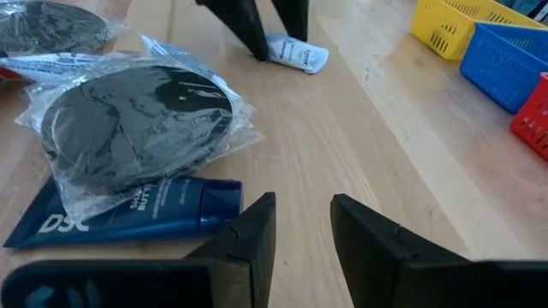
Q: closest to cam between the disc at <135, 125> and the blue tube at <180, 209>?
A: That would be the blue tube.
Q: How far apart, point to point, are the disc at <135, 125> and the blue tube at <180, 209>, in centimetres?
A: The distance is about 5.4 cm.
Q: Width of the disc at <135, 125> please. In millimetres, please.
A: 95 mm wide.
